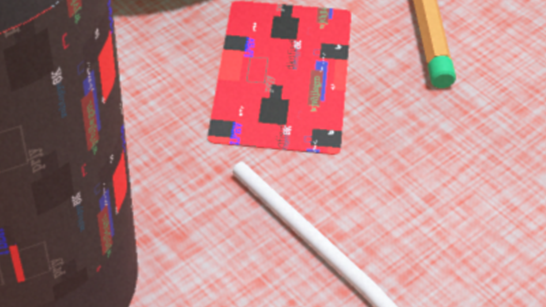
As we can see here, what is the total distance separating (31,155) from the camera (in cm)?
30.4

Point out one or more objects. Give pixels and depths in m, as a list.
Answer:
- pencil (428, 12): 0.496 m
- card (282, 78): 0.480 m

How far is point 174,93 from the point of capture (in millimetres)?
473

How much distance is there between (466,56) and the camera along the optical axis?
1.617 ft

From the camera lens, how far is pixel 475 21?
0.508 meters

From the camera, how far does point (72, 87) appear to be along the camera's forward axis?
0.301 metres
